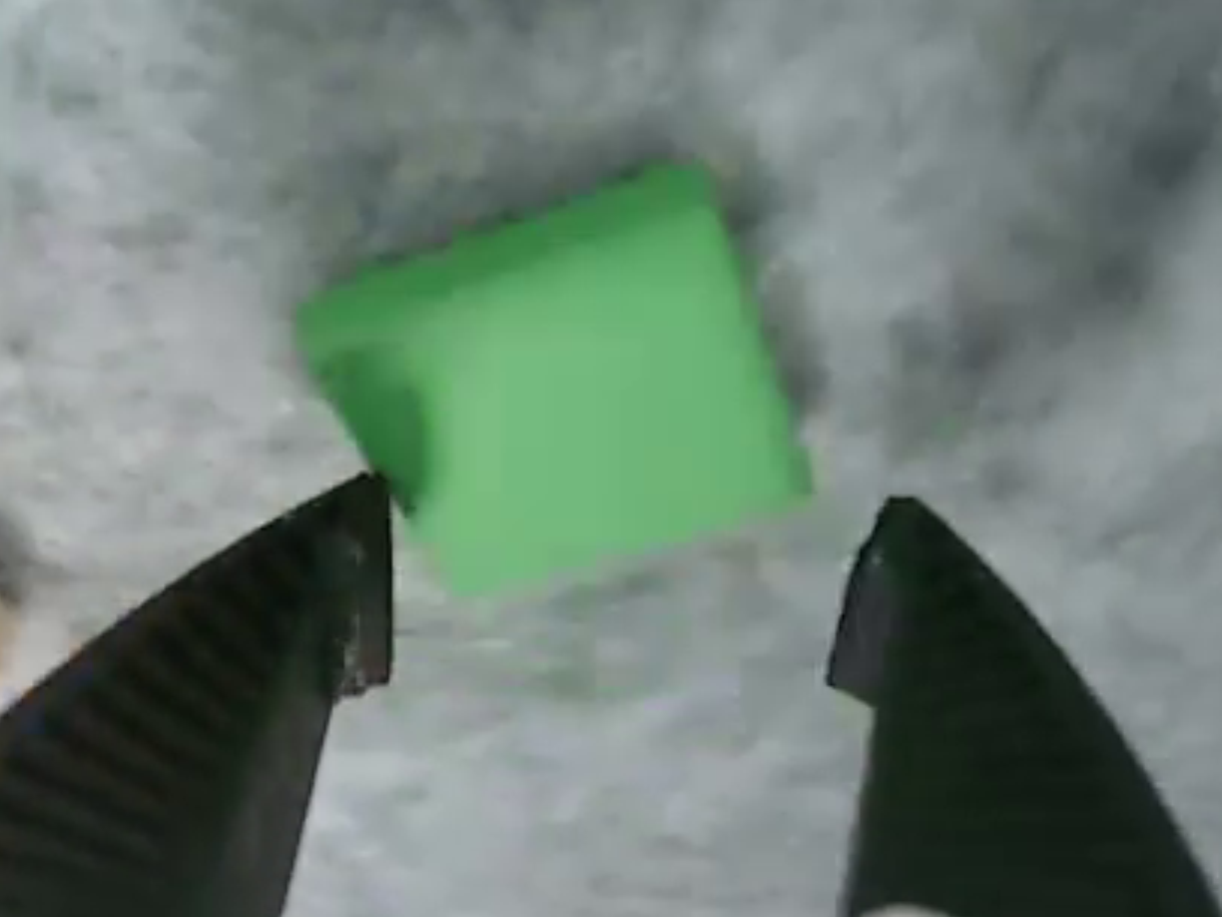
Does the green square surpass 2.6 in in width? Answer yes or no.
no
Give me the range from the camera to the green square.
approx. 4.6 in
